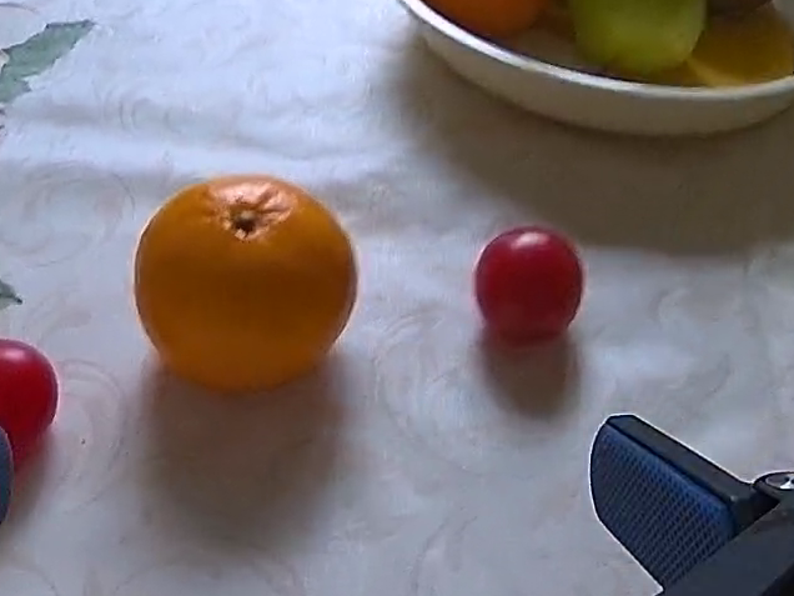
To get to the large orange near x=241, y=266 in this view, which way must the cream oval bowl near x=533, y=74 slide, left or right?

Left.

Is the large orange near x=241, y=266 too wide to grasp if the fingers open to 2 cm? Return a boolean.

True

On screen, relative to the large orange near x=241, y=266, is the cream oval bowl near x=533, y=74 up or down?

Up.

